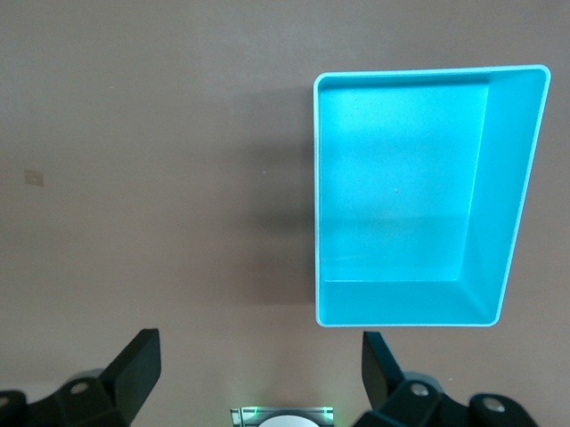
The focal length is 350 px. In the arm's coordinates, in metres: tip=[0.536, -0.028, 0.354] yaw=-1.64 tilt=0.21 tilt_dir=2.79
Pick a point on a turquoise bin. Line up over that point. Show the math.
Turquoise bin: pixel (424, 151)
Going straight down, the gripper lands at: (291, 179)
Offset right in the picture ≈ 0.186 m
Offset up in the picture ≈ 0.040 m
Picture right, in the arm's axes = (cos(yaw), sin(yaw)) = (cos(-1.64), sin(-1.64)) = (-0.069, -0.998)
Picture up, in the arm's axes = (-sin(yaw), cos(yaw)) = (0.998, -0.069)
Move = offset right * picture right + offset up * picture up = 0.186 * (-0.069, -0.998) + 0.040 * (0.998, -0.069) = (0.027, -0.188) m
Goal = tip + move = (0.536, -0.028) + (0.027, -0.188) = (0.563, -0.216) m
Length of the move = sqrt(0.027^2 + (-0.188)^2) = 0.190 m
Already lined up (within 0.02 m)? 0.190 >= 0.02, so no
